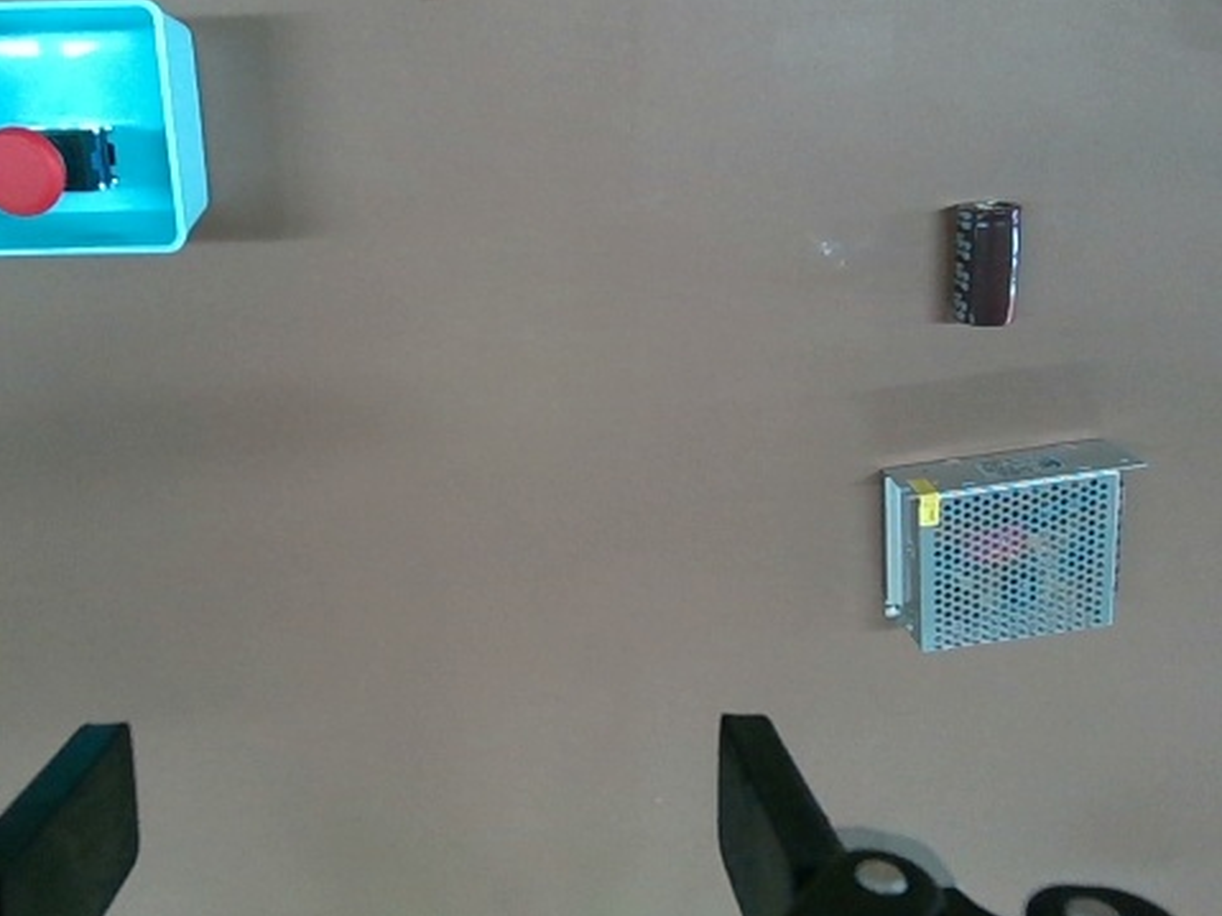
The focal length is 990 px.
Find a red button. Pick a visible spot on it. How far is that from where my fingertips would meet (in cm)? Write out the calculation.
Where the fingertips would meet: pixel (433, 742), depth: about 16.4 cm
Red button: pixel (19, 167), depth: about 41.7 cm
Forward = object depth - fingertip depth = 41.7 - 16.4 = 25.3 cm
Right of the fingertips: about -19.1 cm
Down from the fingertips: about -14.7 cm
Total distance = sqrt(forward^2 + right^2 + down^2) = sqrt(25.3^2 + (-19.1)^2 + (-14.7)^2) = 34.9 cm
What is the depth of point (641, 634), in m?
0.588
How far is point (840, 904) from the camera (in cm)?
10.0
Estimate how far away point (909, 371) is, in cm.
54.3
